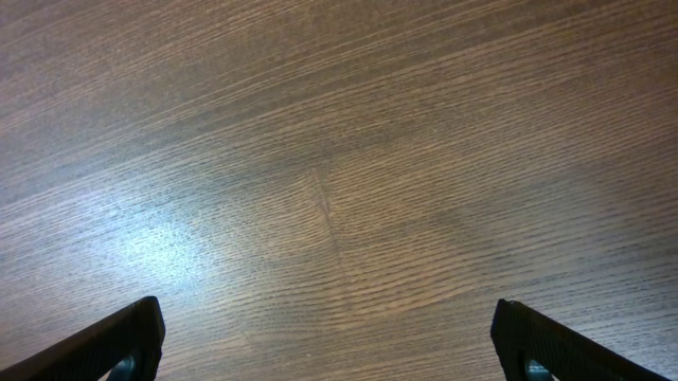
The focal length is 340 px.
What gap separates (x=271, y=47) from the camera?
22.7 cm

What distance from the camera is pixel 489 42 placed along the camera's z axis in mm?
204

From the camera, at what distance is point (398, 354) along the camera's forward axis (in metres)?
0.210

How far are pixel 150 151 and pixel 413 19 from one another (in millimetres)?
197

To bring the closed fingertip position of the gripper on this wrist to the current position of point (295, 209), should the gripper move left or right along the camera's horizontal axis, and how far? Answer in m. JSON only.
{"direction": "left", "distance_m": 0.026}

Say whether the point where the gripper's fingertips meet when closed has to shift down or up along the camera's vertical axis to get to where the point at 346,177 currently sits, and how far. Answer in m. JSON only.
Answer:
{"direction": "up", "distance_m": 0.042}

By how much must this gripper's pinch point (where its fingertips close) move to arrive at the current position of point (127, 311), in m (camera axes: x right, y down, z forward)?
(-0.049, -0.006, -0.015)

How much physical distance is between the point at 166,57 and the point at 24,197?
0.502 feet

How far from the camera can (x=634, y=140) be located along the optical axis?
0.191m

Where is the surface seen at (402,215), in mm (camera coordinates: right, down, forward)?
(41, 16, 211)

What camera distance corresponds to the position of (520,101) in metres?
0.201

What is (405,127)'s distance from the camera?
212mm

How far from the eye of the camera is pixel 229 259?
0.229 m

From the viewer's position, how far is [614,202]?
0.192 m

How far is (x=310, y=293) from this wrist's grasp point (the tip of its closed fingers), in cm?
13.0

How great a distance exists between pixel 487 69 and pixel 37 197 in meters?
0.327

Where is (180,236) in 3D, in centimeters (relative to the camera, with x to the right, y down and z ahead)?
(-10.6, 3.3, 23.5)

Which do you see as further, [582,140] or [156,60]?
[156,60]

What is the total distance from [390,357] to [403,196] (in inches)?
3.92

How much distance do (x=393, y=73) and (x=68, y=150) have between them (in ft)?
0.787

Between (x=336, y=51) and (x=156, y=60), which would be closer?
(x=336, y=51)

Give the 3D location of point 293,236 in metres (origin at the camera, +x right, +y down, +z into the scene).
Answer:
(-0.027, 0.031, 0.222)

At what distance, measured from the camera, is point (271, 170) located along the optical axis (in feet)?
0.739

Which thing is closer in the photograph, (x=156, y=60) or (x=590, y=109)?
(x=590, y=109)

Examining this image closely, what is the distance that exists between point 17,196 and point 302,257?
22.5 centimetres
